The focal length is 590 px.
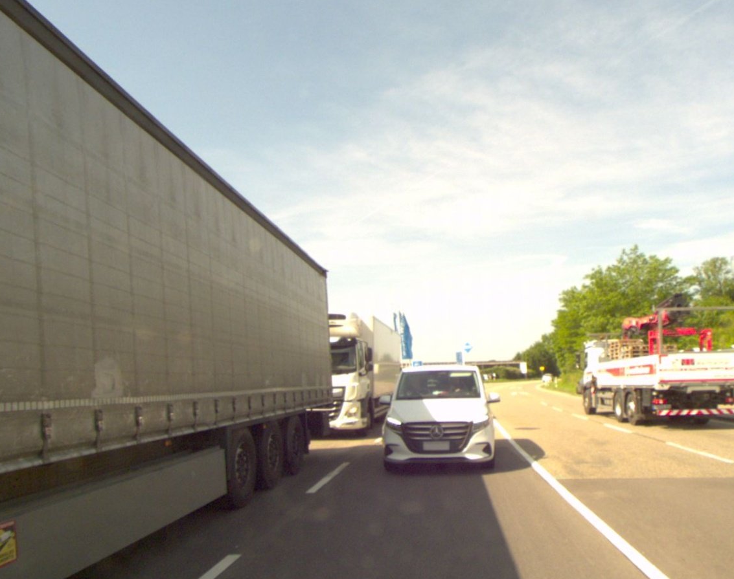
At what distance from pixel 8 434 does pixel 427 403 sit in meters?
7.55

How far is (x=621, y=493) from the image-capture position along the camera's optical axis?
298 inches

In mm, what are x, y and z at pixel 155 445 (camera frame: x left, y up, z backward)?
(1831, -1386, -5246)

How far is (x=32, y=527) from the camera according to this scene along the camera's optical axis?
148 inches

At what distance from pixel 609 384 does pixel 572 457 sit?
33.2 feet

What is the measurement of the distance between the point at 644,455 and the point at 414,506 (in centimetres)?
638

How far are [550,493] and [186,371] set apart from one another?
509 cm

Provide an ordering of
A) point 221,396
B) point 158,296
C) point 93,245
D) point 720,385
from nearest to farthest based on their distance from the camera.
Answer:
point 93,245 → point 158,296 → point 221,396 → point 720,385

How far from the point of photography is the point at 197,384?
20.3 feet

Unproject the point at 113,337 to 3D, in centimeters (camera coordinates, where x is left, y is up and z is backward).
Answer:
(193, -40, -480)

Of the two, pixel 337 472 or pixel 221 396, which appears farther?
pixel 337 472

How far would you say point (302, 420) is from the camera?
10656 mm

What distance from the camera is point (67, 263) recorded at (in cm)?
441

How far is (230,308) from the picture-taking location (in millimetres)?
7358

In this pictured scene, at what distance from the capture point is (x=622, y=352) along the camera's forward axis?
19.9 meters

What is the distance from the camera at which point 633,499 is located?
721 cm

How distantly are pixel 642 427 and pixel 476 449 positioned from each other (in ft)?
34.7

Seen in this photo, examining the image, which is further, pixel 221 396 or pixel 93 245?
pixel 221 396

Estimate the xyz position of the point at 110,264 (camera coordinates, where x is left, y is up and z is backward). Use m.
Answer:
(1.94, 0.15, -4.88)

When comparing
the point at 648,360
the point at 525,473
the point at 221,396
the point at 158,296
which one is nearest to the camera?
the point at 158,296

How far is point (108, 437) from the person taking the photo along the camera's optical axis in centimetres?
458

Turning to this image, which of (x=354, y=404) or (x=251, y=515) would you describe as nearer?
(x=251, y=515)

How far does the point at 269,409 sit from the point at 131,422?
349 cm
